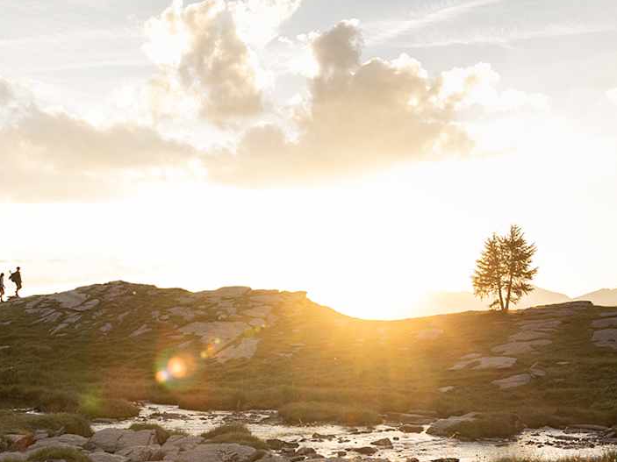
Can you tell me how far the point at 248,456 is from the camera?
21670mm

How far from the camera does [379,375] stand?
45.5 metres

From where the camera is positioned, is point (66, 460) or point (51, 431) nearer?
point (66, 460)

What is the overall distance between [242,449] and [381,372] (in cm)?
2542

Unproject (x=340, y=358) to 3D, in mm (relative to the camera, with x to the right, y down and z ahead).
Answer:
(2444, 10096, 51142)

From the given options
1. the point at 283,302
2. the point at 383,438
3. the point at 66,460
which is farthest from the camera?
the point at 283,302

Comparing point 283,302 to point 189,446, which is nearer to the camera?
point 189,446

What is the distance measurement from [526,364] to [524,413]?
1250 cm

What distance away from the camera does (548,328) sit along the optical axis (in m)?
55.0

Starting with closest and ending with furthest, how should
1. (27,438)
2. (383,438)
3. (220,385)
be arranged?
1. (27,438)
2. (383,438)
3. (220,385)

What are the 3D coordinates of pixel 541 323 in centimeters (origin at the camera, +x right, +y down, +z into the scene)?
(1991, 806, 5738)

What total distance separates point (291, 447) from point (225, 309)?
41.2 meters

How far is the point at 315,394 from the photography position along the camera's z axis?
3922 centimetres

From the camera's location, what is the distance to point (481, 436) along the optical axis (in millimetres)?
29602

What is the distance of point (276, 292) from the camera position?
231ft

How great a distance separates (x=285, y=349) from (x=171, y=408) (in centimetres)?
1810

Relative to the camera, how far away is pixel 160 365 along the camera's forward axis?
5052cm

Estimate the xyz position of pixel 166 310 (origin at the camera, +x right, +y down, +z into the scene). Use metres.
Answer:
(-14.36, 8.14, 65.07)

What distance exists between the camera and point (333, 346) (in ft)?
182

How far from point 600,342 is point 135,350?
121 feet

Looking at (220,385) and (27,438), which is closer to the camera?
(27,438)

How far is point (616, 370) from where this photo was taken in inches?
1627

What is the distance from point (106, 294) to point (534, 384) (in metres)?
46.3
